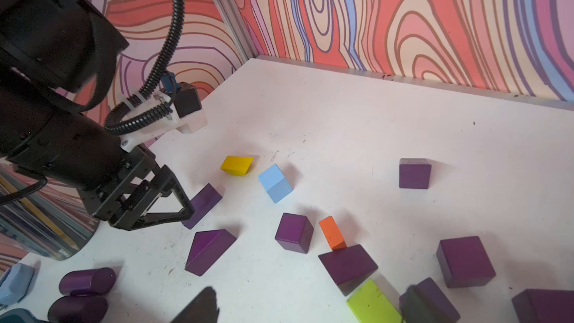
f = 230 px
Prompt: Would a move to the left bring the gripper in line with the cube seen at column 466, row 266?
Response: No.

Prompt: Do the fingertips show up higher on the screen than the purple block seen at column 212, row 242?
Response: No.

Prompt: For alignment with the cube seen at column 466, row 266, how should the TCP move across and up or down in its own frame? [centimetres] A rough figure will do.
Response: To line the gripper up with the cube seen at column 466, row 266 in its own frame, it should move 12 centimetres right and 6 centimetres down.

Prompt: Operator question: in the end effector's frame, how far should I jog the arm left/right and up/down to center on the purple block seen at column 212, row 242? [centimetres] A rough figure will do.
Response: Move the gripper 12 centimetres left and 11 centimetres down.

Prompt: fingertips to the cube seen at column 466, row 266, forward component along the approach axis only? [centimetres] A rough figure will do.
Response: About 7 centimetres, forward only.

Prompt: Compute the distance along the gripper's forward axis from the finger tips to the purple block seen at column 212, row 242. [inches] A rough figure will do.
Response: 6 inches from the fingertips.

